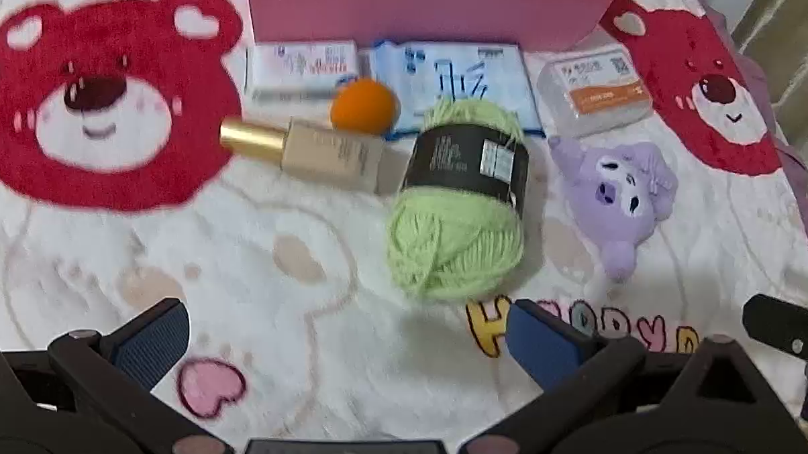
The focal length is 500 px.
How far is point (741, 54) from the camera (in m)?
0.42
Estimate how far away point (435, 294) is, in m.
0.27
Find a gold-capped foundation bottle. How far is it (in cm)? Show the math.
Pixel: (318, 153)
Opposite edges: (220, 131), (378, 167)
Size in the image = √((378 − 220)² + (167 − 131)²) = 162 px
Real size ≈ 10.6 cm
Distance from the camera = focal length × real size / size in the image = 500 × 10.6 / 162 = 32.7 cm
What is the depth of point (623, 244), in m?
0.30
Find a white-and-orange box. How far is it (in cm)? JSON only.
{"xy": [593, 92], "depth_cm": 34.9}
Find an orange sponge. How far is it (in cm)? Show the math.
Pixel: (365, 104)
Opposite edges: (332, 101), (399, 111)
Size in the image = √((399 − 332)² + (111 − 101)²) = 68 px
Real size ≈ 4.6 cm
Distance from the camera = focal length × real size / size in the image = 500 × 4.6 / 68 = 33.8 cm
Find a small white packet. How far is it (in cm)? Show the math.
Pixel: (305, 69)
Opposite edges: (246, 73), (359, 71)
Size in the image = √((359 − 246)² + (73 − 71)²) = 113 px
Real size ≈ 8.1 cm
Distance from the camera = focal length × real size / size in the image = 500 × 8.1 / 113 = 35.8 cm
